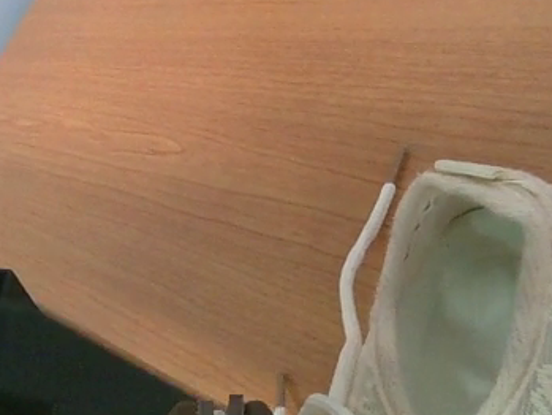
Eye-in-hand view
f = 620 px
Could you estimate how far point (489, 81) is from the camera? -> around 26.8 centimeters
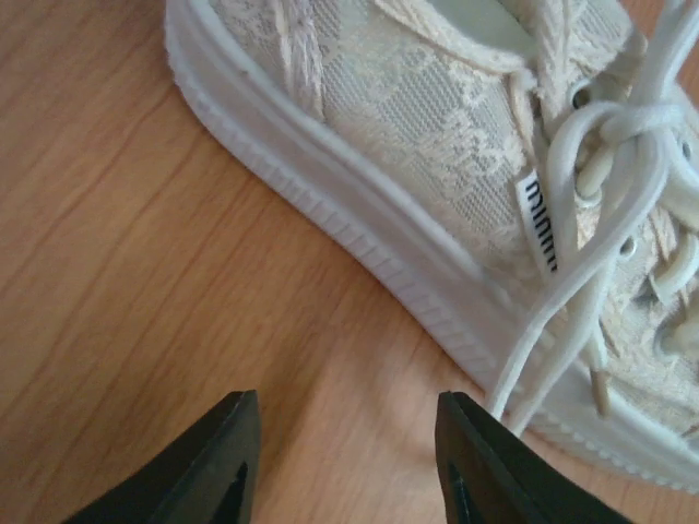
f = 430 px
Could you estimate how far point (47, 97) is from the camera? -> around 12.0 centimeters
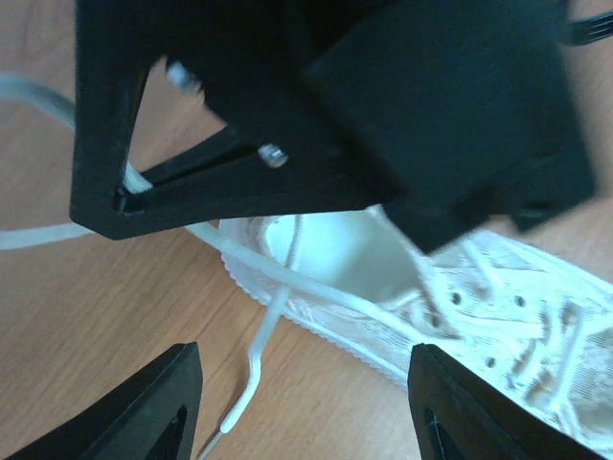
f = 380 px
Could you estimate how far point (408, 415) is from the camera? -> around 20.3 centimeters
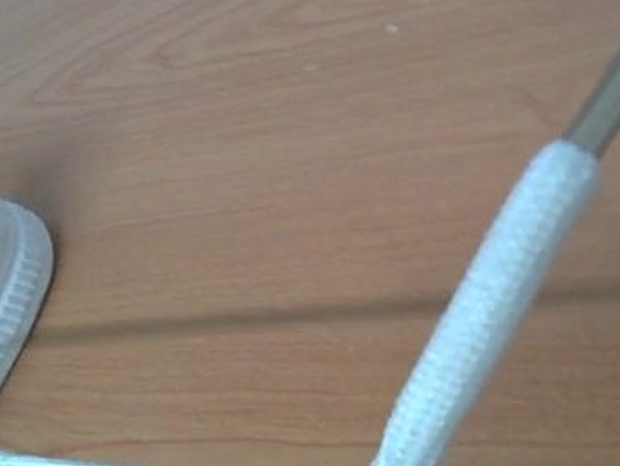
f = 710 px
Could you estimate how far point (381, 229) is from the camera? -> around 22.4 centimeters
